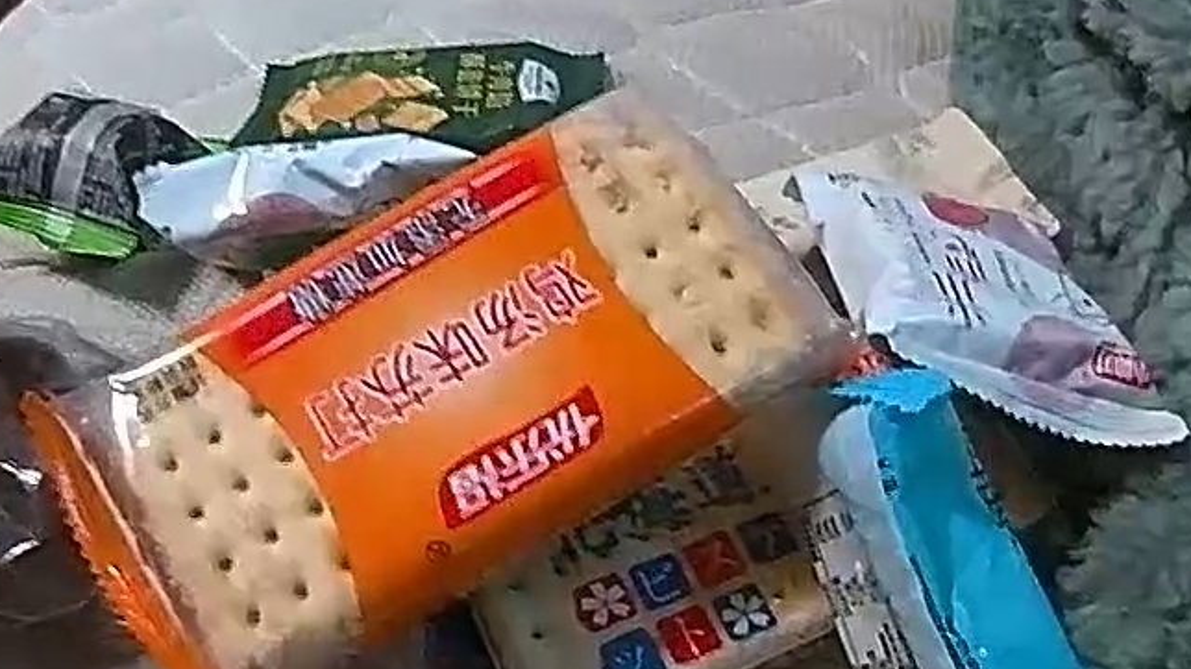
Query: To place a cup beside the blue packet at pixel [958, 632] on the side away from the orange cracker pack, should it go right or left of the blue packet at pixel [958, 632] in the image?
Result: right
Query: If the blue packet at pixel [958, 632] and the orange cracker pack were accidentally swapped, on which side of the orange cracker pack would the blue packet at pixel [958, 632] then be, right or left?
Result: left
Query: If the image were displayed upside down on a monitor, which of the blue packet at pixel [958, 632] or the white packet at pixel [977, 318] would a viewer see further down the screen?
Result: the white packet
